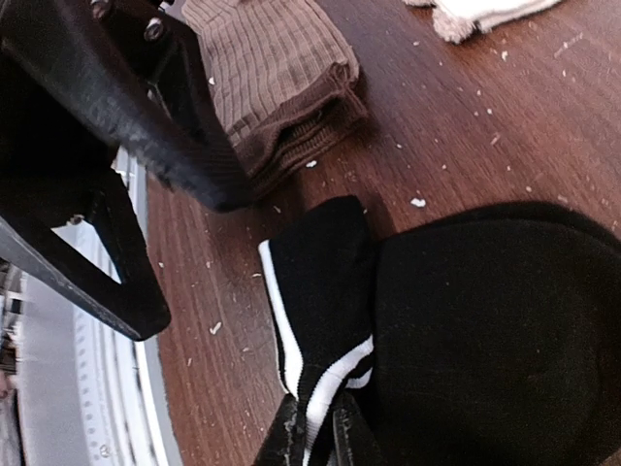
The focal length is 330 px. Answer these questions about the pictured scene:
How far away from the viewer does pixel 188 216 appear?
17.5 centimetres

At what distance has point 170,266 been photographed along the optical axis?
0.173 m

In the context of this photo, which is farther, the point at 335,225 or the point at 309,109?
the point at 309,109

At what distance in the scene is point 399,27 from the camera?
0.428ft

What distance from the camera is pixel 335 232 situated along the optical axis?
101mm

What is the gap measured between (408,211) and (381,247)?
1.7 centimetres

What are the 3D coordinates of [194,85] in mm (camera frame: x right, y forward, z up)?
(-33, 80, 39)

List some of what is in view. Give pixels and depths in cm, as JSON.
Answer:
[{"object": "brown ribbed sock", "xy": [281, 87], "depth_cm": 14.7}, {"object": "black sock", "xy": [485, 320], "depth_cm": 7.7}]

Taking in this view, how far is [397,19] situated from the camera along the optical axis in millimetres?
132

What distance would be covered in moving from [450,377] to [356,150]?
87 mm

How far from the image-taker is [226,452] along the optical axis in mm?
119

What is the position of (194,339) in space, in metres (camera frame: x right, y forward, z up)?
(-0.058, 0.146, -0.053)

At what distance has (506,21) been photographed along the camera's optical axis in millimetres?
100

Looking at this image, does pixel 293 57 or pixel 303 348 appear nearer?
pixel 303 348

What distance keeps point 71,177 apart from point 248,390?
0.107 m

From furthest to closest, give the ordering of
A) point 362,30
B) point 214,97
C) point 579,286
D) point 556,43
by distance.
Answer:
point 214,97 > point 362,30 > point 556,43 > point 579,286

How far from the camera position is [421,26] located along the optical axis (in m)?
0.124

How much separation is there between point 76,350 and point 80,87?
278mm
